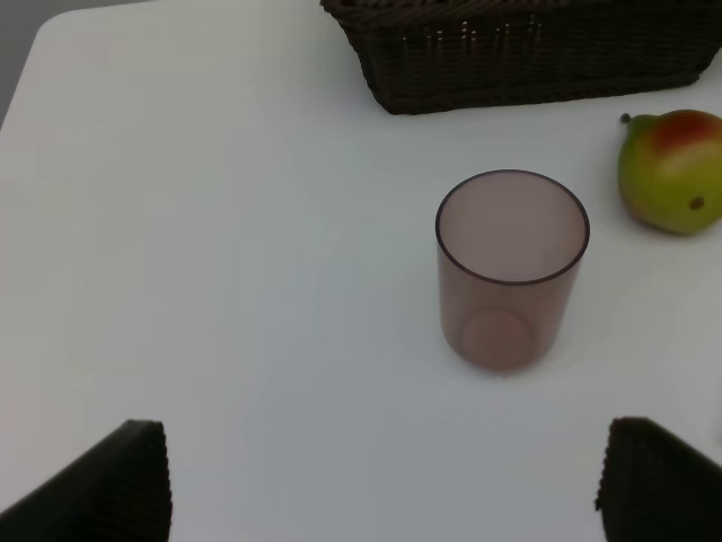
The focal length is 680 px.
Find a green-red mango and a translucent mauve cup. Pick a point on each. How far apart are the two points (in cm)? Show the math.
Green-red mango: pixel (672, 169), depth ≈ 40.2 cm
Translucent mauve cup: pixel (511, 268), depth ≈ 37.9 cm
Difference in the image plane ≈ 11.4 cm
Depth difference = 40.2 - 37.9 = 2.3 cm
Distance = sqrt(difference in the image plane^2 + depth difference^2) = sqrt(11.4^2 + 2.3^2) = 11.6 cm
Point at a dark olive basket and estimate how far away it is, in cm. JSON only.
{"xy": [530, 57], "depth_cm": 46.0}
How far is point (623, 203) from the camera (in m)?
0.454
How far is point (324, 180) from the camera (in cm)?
47.7
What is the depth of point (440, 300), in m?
0.371
